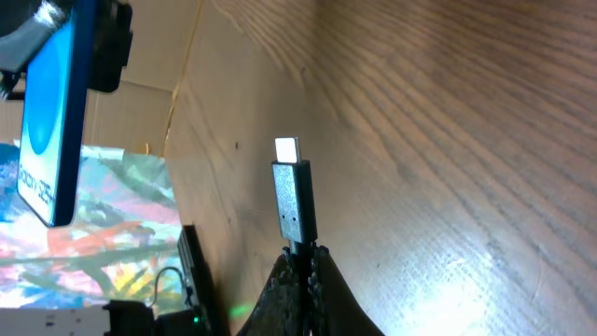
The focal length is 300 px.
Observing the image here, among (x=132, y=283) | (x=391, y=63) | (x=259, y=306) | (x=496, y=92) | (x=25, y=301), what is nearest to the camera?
(x=259, y=306)

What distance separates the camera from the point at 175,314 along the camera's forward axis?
475 mm

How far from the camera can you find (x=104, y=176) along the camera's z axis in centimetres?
87.5

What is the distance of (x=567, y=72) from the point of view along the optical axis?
6.31 inches

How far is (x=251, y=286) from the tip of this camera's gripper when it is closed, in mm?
353

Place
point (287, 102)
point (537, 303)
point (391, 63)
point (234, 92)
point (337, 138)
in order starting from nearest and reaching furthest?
point (537, 303) < point (391, 63) < point (337, 138) < point (287, 102) < point (234, 92)

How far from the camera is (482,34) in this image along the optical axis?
0.196 metres

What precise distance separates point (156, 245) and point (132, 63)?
685mm

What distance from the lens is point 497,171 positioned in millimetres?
184

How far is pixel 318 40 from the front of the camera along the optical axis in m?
0.335

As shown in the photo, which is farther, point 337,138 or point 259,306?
point 337,138

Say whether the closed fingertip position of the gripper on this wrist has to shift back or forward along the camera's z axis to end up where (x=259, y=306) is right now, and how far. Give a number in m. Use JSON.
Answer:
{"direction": "back", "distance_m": 0.028}

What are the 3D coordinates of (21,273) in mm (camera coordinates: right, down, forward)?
(-860, 337, 942)

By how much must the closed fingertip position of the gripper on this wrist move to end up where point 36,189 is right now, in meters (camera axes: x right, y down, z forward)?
(-0.119, -0.024, 0.043)

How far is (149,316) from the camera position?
0.437 meters

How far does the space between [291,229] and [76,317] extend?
42.9 centimetres

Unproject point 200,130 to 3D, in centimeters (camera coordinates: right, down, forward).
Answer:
(-20.2, -7.7, 63.8)

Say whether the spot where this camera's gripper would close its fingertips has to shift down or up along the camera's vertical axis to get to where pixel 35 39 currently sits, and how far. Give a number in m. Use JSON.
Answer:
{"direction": "up", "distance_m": 0.092}

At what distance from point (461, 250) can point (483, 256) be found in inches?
0.54

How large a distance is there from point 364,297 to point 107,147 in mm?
821

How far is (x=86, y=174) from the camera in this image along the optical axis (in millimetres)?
846

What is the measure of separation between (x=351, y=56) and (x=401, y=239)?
6.90 inches

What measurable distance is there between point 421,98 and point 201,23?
2.027 ft

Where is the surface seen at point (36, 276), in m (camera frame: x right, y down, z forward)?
(-0.842, 0.358, 0.975)

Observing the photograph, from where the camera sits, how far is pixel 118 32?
20.0 centimetres

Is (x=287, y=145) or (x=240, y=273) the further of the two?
(x=240, y=273)
